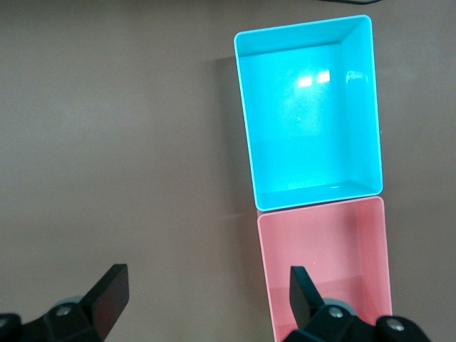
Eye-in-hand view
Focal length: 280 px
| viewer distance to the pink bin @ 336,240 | 61.9cm |
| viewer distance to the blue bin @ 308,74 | 57.4cm |
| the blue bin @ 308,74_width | 24.9cm |
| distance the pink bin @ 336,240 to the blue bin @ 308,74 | 36.9cm |
